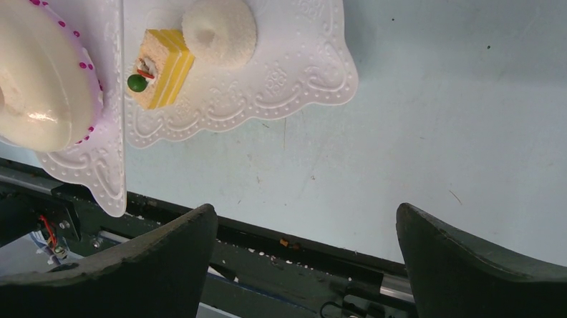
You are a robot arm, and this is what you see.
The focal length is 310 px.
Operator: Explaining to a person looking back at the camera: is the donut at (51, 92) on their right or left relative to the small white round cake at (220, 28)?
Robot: right
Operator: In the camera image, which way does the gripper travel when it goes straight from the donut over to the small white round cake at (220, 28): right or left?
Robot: right
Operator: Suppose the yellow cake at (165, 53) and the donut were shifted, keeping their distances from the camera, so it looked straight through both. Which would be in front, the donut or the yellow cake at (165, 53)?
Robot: the donut
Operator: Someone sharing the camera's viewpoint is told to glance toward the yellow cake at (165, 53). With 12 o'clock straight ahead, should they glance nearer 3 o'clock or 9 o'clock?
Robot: 9 o'clock
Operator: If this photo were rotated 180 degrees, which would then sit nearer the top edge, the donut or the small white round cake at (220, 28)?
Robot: the donut
